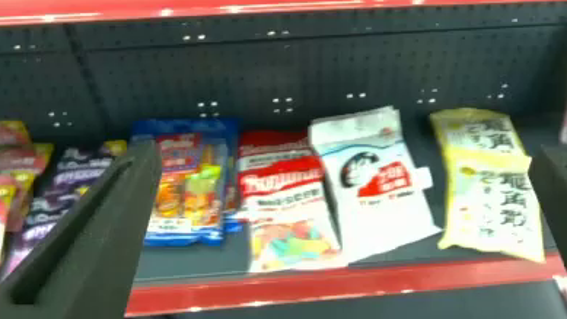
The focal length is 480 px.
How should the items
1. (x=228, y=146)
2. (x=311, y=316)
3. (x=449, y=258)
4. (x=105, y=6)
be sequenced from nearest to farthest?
(x=105, y=6)
(x=449, y=258)
(x=228, y=146)
(x=311, y=316)

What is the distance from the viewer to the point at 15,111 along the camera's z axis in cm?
76.6

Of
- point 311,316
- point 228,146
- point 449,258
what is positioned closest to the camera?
point 449,258

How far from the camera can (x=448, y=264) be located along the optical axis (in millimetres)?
606

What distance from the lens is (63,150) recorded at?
0.803 meters

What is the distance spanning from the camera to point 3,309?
0.077 m

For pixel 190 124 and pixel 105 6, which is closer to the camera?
pixel 105 6

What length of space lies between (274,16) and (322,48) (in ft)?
0.287

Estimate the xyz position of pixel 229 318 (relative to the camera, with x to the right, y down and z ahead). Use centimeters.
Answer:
(-10.8, 32.3, 96.2)

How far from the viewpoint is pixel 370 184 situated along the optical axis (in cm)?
65.3

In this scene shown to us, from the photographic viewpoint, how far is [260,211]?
2.099 ft

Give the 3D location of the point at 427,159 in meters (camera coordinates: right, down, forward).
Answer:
(0.226, 0.001, 0.736)

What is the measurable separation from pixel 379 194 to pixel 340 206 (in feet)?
0.186

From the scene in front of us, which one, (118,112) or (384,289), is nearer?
(384,289)

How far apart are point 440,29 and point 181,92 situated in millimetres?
404

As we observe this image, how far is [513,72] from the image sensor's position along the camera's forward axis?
757mm

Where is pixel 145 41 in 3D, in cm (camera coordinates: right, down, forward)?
(-19.5, -16.6, 69.6)

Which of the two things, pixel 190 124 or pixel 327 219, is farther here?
pixel 190 124

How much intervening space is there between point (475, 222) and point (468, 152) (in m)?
0.143

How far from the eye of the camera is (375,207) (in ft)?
2.088

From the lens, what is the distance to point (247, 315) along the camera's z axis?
3.166 feet

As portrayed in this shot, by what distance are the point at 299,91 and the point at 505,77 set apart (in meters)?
0.337

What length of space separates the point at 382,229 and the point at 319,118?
0.817ft
